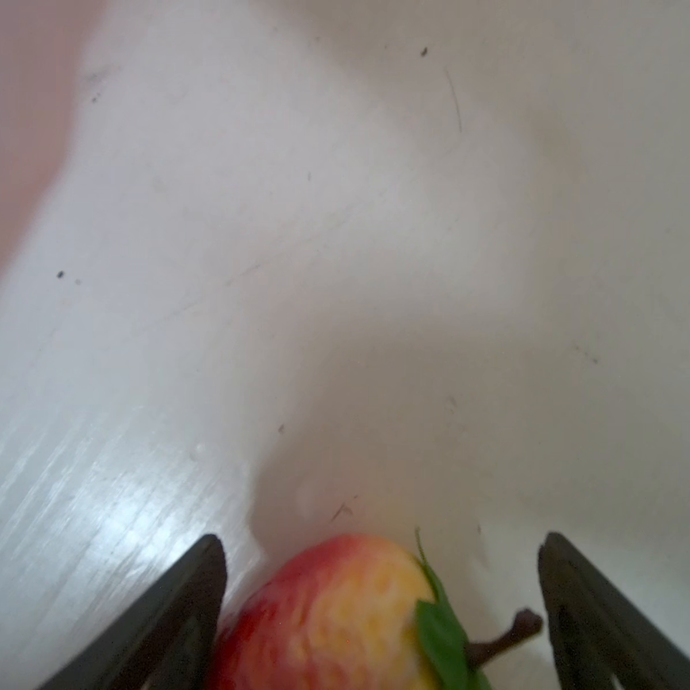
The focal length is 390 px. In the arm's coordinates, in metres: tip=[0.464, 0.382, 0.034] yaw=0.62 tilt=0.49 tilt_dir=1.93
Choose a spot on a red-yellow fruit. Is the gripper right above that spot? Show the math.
Red-yellow fruit: at (341, 610)
Spot straight below the gripper: (376, 555)
Error right in the picture ≈ -0.009 m
Error up in the picture ≈ -0.004 m
Picture right, in the arm's axes = (cos(yaw), sin(yaw)) = (cos(0.62), sin(0.62)) = (0.814, 0.581)
Picture up, in the arm's axes = (-sin(yaw), cos(yaw)) = (-0.581, 0.814)
Move = error right · picture right + error up · picture up = -0.009 · (0.814, 0.581) + (-0.004) · (-0.581, 0.814) = (-0.005, -0.008) m
Goal = tip + move = (0.464, 0.382) + (-0.005, -0.008) = (0.459, 0.374) m
Distance to move = √((-0.005)² + (-0.008)²) = 0.009 m
Lined up (within 0.02 m)? 0.009 < 0.02, so yes
